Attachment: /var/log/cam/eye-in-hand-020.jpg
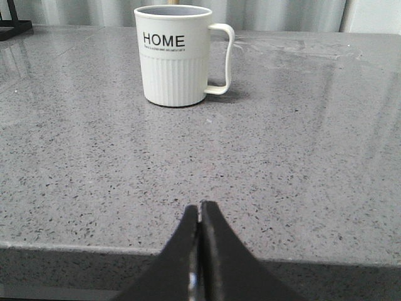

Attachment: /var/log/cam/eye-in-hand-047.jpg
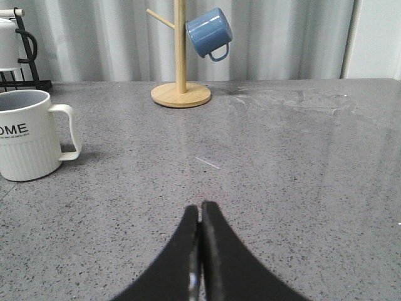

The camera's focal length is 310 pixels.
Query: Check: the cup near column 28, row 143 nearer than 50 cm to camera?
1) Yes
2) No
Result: 1
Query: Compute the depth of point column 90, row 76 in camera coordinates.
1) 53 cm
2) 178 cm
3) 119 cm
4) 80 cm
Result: 4
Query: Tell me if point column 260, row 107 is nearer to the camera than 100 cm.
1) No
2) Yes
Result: 2
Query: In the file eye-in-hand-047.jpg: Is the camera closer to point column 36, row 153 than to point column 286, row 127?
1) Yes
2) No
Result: 1
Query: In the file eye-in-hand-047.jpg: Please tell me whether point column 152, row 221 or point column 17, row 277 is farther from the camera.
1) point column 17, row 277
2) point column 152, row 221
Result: 2
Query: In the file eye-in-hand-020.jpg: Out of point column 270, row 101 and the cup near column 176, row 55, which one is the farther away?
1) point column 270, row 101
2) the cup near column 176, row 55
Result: 1
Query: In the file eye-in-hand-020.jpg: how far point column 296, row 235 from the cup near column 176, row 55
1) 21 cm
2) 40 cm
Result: 1
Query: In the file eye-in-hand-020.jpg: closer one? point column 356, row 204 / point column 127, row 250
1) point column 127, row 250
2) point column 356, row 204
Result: 1
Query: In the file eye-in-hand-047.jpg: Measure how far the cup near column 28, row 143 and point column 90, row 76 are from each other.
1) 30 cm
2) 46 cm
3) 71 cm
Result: 2
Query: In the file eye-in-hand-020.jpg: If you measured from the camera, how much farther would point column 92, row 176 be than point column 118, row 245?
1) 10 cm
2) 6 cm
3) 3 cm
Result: 2
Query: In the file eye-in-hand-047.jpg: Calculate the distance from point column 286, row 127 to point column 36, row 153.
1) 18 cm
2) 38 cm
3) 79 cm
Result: 2
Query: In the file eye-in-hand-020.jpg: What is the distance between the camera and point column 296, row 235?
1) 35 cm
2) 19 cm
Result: 2
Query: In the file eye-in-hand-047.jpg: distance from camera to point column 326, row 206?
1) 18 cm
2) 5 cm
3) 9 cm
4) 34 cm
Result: 4
